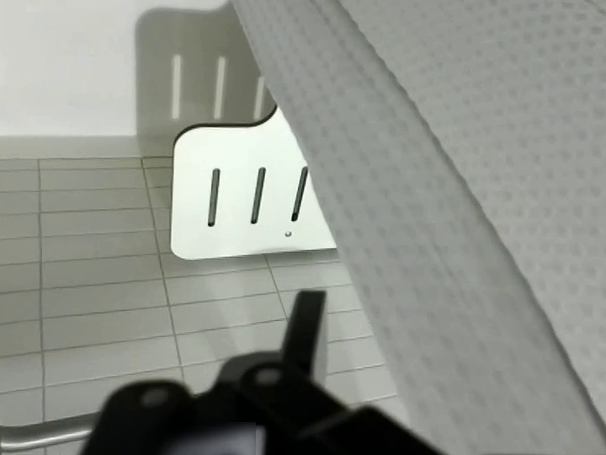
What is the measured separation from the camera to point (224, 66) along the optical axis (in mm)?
1659

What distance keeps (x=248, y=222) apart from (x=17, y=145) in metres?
0.636

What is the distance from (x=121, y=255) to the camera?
1.404 m

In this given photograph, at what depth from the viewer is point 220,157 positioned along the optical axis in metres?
1.217

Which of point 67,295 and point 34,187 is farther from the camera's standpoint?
point 34,187

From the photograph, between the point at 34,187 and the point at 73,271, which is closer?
the point at 73,271

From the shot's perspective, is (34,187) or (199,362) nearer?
(199,362)

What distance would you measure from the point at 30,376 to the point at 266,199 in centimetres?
54.1

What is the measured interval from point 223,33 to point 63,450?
40.42 inches

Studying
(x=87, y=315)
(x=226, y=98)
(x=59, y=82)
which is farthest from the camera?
(x=226, y=98)

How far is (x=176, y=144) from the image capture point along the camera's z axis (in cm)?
116.4

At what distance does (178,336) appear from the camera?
1.268 m

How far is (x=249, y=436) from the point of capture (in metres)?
0.111

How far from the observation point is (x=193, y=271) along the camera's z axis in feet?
4.631

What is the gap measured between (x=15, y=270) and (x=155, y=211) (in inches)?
13.20

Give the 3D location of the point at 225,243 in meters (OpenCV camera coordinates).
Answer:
(-0.164, 0.037, 1.382)

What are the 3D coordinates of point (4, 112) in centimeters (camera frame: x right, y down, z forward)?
(-68.7, -26.6, 155.6)

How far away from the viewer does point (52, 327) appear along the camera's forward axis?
1.225m

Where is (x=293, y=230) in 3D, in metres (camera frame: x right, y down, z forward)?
(-0.019, 0.007, 1.427)

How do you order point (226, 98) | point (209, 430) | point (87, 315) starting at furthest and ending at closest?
1. point (226, 98)
2. point (87, 315)
3. point (209, 430)

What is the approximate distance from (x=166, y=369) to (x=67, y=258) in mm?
345

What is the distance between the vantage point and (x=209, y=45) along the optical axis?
5.281 feet

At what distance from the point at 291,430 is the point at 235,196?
120.9 centimetres
